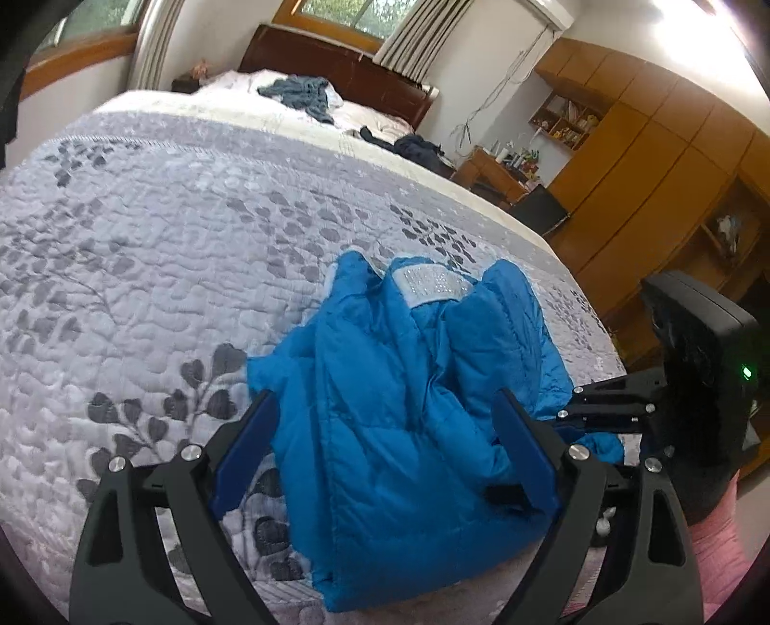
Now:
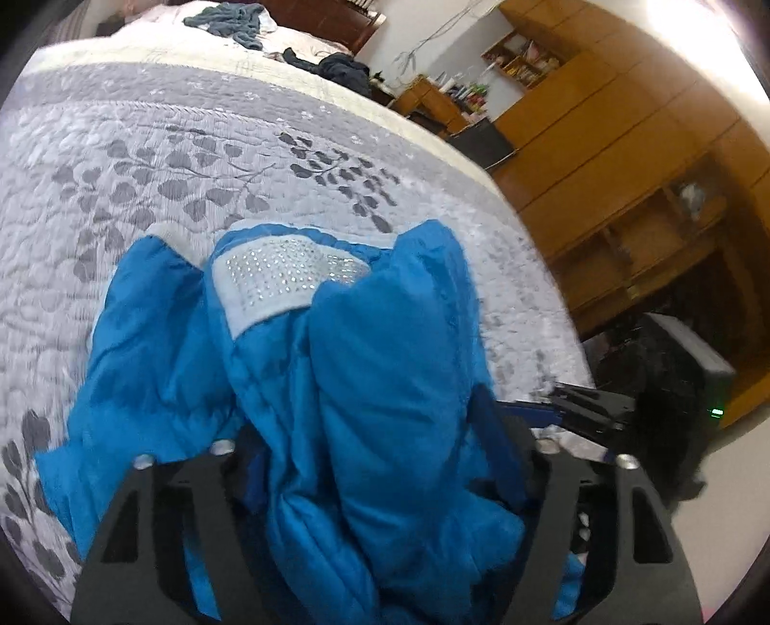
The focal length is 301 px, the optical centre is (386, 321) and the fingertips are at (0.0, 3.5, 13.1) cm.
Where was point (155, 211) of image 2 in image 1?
[321, 246]
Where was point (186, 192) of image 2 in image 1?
[338, 237]
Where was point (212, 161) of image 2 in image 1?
[351, 220]
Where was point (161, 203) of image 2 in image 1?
[324, 241]
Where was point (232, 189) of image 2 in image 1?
[368, 241]
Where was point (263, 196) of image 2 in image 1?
[389, 248]
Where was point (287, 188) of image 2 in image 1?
[403, 245]
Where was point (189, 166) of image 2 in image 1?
[336, 220]
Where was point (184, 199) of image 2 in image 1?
[338, 242]
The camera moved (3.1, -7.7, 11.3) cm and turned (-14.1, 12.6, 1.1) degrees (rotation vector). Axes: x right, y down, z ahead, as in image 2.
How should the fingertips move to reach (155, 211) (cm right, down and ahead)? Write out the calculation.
In image 1: (321, 246)
Lens distortion: too large to triangulate
Estimated depth: about 16.8 cm
Right of the camera: about -17.7 cm
Down from the camera: about -8.4 cm
Offset = (right, down, depth) - fingertips = (-17.7, -8.4, 16.8) - (0.0, 3.5, 13.1) = (-17.7, -11.9, 3.7) cm
Would closing now pinch that exact spot? no
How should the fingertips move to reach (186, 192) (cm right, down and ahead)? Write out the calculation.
In image 1: (338, 237)
Lens distortion: too large to triangulate
Estimated depth: about 19.2 cm
Right of the camera: about -16.7 cm
Down from the camera: about -10.8 cm
Offset = (right, down, depth) - fingertips = (-16.7, -10.8, 19.2) - (0.0, 3.5, 13.1) = (-16.7, -14.3, 6.1) cm
Would closing now pinch that exact spot? no
